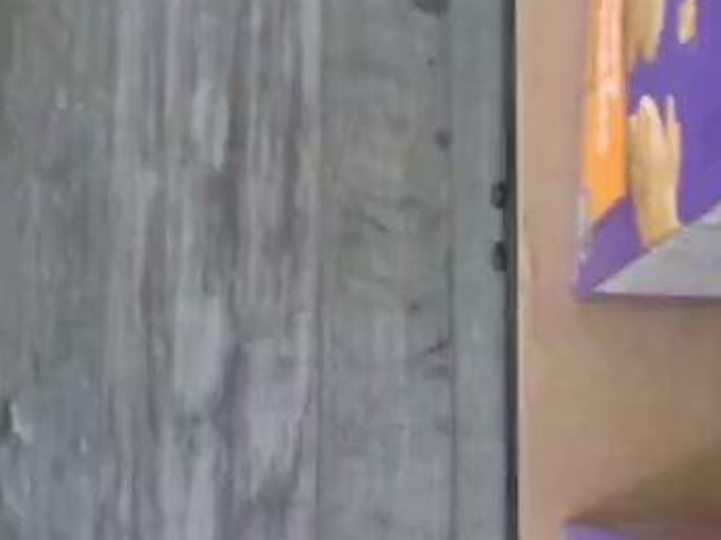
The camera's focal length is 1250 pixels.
The spot at pixel 350,48 is farther from the camera than the spot at pixel 582,406 by 0.085 m.
The distance from the camera to the spot at pixel 576,308 is 0.377 m.
The spot at pixel 102,482 and the spot at pixel 69,169 sit about 0.111 m from each other.
